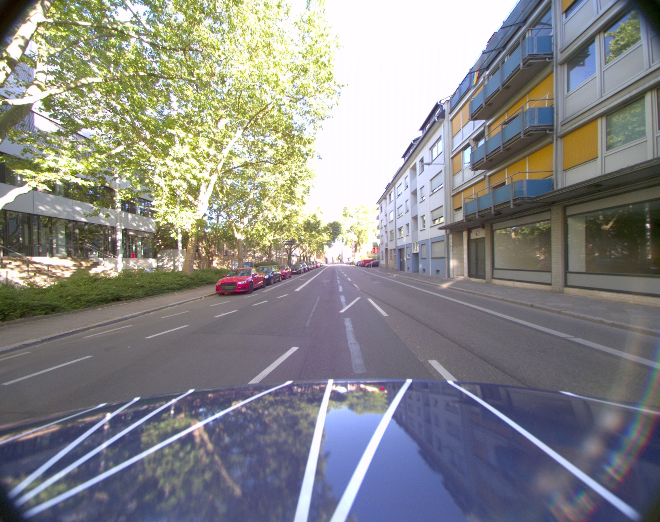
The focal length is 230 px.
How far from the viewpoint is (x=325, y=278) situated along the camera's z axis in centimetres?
2261

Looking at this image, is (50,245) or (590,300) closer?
(590,300)

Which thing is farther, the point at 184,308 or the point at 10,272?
the point at 10,272

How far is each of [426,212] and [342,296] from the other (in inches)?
582

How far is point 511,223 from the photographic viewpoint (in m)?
11.4

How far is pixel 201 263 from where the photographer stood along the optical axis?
41.7m

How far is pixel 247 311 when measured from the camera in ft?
27.3

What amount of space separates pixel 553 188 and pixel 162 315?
15568mm

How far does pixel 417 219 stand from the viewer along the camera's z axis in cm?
2596

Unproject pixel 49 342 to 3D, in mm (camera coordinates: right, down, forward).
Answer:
(-6652, 1863, 5459)

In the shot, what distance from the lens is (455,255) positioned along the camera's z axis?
55.3 ft

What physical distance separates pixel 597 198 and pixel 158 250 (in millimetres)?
46496

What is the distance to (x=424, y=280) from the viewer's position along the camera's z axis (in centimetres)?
1758

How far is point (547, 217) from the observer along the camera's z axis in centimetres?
954

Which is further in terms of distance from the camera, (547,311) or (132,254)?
(132,254)

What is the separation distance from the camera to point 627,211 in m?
7.19

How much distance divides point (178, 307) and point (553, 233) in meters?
15.6

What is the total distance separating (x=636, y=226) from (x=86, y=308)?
2595cm

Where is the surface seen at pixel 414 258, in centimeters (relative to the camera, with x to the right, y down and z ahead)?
(937, -56, 2607)

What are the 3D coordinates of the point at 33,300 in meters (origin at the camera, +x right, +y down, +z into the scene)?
(-9.12, 1.12, 7.09)

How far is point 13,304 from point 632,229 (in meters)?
26.1

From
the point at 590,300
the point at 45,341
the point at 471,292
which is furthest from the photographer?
the point at 471,292

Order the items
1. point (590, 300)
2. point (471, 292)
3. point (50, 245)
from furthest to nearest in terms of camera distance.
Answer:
point (50, 245) > point (471, 292) > point (590, 300)
